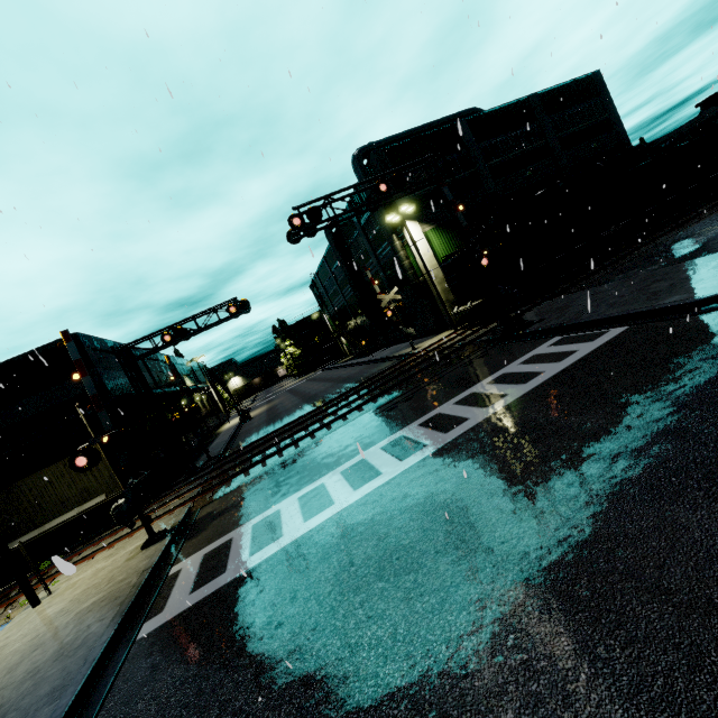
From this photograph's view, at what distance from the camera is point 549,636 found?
3.48m

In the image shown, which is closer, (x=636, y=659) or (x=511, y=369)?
(x=636, y=659)

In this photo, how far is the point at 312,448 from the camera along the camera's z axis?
15047 millimetres

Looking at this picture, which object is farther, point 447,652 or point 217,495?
point 217,495

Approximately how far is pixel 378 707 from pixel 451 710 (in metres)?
0.79

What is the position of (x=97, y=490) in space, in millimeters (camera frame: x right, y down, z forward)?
(-12998, 6541, 17812)

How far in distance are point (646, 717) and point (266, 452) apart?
16770mm

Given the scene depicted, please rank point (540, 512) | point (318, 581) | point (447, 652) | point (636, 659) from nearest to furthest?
point (636, 659)
point (447, 652)
point (540, 512)
point (318, 581)

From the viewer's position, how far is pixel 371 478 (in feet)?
29.9

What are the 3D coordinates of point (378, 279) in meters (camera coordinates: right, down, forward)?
(2.06, -8.31, 37.72)

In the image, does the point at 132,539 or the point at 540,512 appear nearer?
the point at 540,512

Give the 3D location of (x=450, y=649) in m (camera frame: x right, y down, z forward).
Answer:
(0.98, 3.10, 3.83)

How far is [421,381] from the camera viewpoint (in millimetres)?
17172

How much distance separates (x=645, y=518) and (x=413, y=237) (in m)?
26.1

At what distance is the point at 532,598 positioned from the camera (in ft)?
12.9

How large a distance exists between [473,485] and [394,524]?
1.64 m

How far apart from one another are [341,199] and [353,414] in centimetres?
983

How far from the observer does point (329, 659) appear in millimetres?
4461

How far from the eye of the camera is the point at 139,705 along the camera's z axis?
17.4ft

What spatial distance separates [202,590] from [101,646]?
1858 mm

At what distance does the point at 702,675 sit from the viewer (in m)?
2.69

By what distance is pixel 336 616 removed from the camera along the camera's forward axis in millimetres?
5102

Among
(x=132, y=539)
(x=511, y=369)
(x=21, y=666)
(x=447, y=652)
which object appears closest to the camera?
(x=447, y=652)
